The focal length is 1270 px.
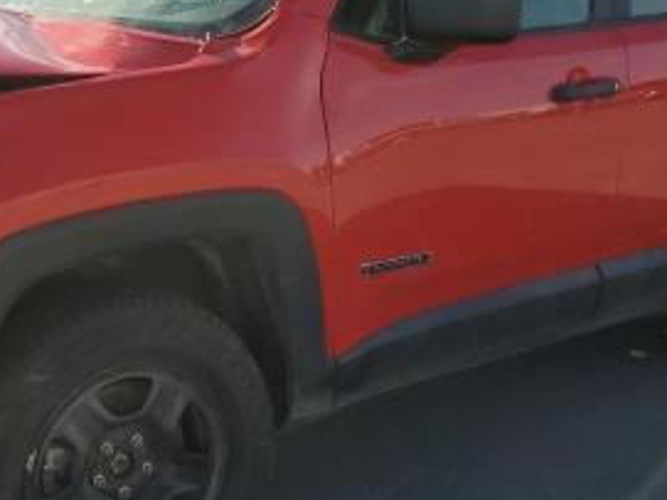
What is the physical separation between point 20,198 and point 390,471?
1769mm

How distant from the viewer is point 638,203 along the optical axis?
4004 millimetres

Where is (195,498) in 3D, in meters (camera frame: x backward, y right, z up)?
(-3.04, -0.33, -0.59)

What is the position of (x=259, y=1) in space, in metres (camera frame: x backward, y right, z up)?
(-3.07, -0.18, 0.60)

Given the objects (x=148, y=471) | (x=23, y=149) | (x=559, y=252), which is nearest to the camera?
(x=23, y=149)

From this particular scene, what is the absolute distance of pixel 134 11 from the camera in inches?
128

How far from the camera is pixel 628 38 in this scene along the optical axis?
3884mm

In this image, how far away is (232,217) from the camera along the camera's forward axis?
2.85 m

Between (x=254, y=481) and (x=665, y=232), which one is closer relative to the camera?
(x=254, y=481)

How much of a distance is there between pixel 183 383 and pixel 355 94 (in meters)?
0.81

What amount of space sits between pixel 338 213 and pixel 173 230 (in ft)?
1.56

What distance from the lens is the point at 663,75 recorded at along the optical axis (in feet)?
13.0

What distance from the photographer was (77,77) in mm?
2678

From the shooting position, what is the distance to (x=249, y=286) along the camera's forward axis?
9.99 ft

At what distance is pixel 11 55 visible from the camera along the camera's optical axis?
103 inches

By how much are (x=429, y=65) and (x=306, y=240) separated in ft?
1.96

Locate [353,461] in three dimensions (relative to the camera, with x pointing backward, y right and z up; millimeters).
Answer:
(-3948, 56, -647)

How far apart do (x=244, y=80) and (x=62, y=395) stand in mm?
823

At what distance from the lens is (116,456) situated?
114 inches

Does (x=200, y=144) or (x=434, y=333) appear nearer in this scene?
(x=200, y=144)

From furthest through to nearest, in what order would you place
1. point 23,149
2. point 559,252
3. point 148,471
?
point 559,252 > point 148,471 > point 23,149

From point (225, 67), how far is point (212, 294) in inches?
22.8

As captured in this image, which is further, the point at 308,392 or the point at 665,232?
the point at 665,232
